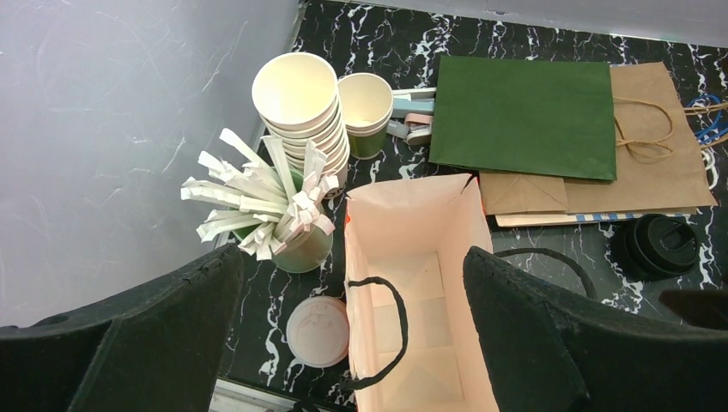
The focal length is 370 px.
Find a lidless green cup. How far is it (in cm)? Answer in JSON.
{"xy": [365, 90], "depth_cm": 51.3}
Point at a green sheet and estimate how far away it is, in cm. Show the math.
Pixel: (524, 120)
Endpoints: (434, 114), (613, 121)
Span in pixels = sqrt((613 - 434)^2 + (121 - 114)^2) = 179 px
Physical span ≈ 26.5 cm
Distance = focal length * physical span / span in pixels = 370 * 26.5 / 179 = 54.8 cm
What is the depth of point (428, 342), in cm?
51.8
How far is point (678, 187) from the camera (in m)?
0.514
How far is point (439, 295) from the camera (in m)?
0.537
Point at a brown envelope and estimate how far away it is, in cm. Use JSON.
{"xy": [660, 184], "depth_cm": 52.1}
